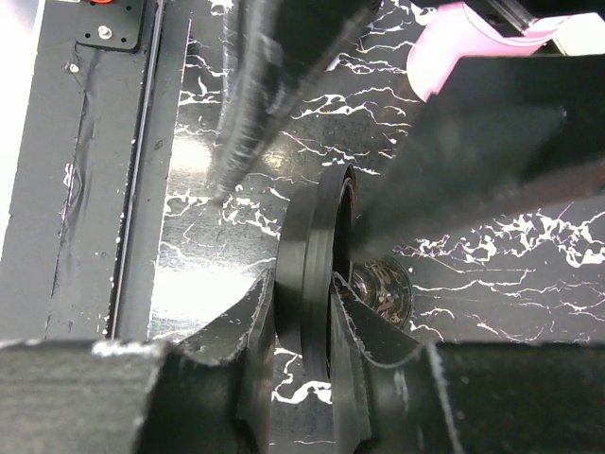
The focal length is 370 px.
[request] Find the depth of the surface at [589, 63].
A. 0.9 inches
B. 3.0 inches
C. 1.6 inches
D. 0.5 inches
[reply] B
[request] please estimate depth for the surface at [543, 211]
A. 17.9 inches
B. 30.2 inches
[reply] A
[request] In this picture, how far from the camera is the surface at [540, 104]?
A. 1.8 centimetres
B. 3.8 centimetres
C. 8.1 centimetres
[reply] C
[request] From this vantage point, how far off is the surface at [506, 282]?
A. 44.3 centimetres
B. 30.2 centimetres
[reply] A
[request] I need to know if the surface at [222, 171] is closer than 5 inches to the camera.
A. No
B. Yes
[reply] B
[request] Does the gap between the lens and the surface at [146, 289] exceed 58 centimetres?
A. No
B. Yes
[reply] A
